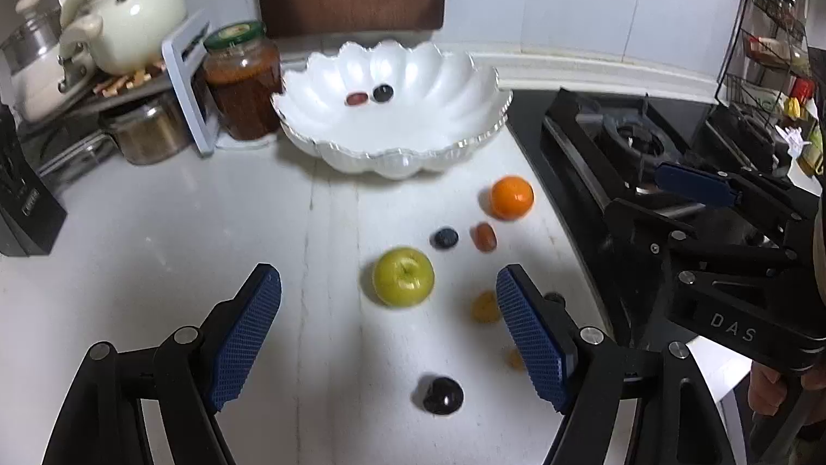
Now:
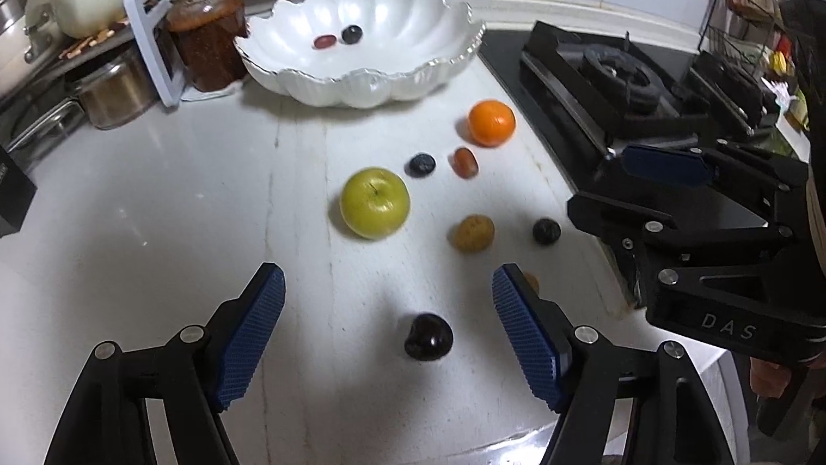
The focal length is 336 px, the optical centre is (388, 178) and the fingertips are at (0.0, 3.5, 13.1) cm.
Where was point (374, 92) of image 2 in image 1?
[405, 167]
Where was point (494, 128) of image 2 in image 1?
[513, 204]
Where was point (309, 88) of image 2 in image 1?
[344, 160]
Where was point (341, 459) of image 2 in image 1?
out of view
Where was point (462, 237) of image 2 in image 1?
[478, 310]
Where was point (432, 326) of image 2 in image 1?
[447, 388]
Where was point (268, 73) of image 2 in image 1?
[305, 140]
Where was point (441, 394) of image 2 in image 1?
[450, 442]
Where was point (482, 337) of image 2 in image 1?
[488, 396]
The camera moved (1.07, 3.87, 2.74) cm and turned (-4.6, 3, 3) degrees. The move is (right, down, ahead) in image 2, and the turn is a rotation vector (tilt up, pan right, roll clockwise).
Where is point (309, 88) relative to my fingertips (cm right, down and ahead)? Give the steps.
In image 1: (344, 160)
Lens distortion: too large to triangulate
Estimated depth ≈ 27.9 cm
Right of the camera ≈ -6.9 cm
Down from the camera ≈ -7.8 cm
Offset = (right, down, depth) − fingertips = (-6.9, -7.8, 27.9) − (0.0, 3.5, 13.1) = (-6.9, -11.3, 14.8) cm
Is that point where the fingertips would close? no
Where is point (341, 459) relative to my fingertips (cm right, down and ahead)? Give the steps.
In image 1: out of view, so can't triangulate
Estimated depth ≈ 13.8 cm
Right of the camera ≈ -2.6 cm
Down from the camera ≈ 15.7 cm
Offset = (right, down, depth) − fingertips = (-2.6, 15.7, 13.8) − (0.0, 3.5, 13.1) = (-2.6, 12.2, 0.7) cm
Is that point where the fingertips would close? no
